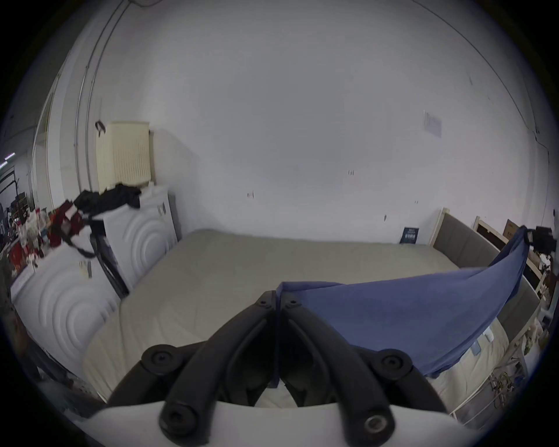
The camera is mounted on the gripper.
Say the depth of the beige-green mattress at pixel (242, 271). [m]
It's roughly 0.76 metres from the lens.

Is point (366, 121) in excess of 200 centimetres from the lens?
No.

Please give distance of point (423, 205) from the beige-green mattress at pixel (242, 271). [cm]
It comes to 140 centimetres.

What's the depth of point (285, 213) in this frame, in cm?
Approximately 110 centimetres.

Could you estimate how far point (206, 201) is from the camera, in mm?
Point (206, 201) sits about 1109 millimetres away.

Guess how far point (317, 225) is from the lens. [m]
The camera is 1.12 metres from point (317, 225).

